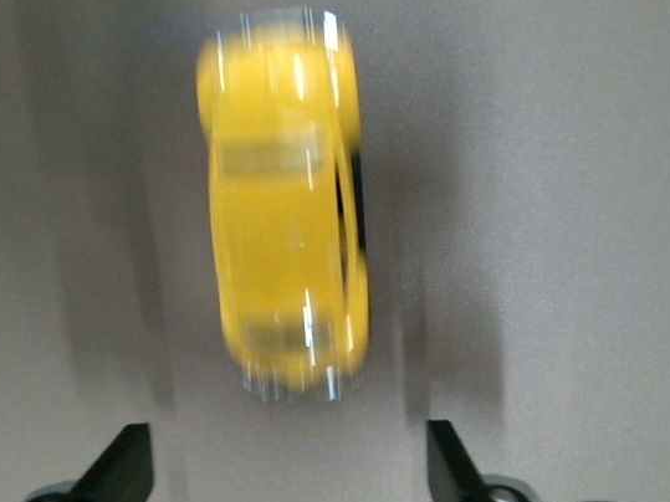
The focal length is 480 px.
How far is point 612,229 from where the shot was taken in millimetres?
153

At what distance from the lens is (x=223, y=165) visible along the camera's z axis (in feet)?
0.374

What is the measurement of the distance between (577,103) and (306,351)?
0.111m

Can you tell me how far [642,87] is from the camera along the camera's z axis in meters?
0.147

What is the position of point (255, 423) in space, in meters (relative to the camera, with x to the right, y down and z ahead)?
(-0.028, 0.061, 0.170)

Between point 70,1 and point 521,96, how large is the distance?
14.9 cm

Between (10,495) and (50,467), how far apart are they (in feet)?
0.071

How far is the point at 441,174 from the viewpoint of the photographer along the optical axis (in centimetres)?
15.4

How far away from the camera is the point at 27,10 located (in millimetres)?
156

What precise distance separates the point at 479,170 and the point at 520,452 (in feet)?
0.317

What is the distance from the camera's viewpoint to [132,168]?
6.34 inches

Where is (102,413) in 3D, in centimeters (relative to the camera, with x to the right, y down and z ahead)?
(-8.6, 6.0, 17.4)

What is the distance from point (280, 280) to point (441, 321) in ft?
0.221

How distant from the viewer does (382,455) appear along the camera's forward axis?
0.551 feet

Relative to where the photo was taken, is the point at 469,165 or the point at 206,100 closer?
the point at 206,100

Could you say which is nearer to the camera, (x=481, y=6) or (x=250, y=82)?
(x=250, y=82)

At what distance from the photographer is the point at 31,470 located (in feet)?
0.588

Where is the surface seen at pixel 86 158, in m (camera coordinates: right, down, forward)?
(-0.085, -0.032, 0.162)

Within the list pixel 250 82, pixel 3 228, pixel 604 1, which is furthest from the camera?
pixel 3 228

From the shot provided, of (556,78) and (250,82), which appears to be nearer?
(250,82)

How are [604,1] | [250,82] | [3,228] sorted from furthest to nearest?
[3,228]
[604,1]
[250,82]

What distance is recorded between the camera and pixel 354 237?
0.396 ft

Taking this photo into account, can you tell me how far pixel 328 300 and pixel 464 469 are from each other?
0.177ft
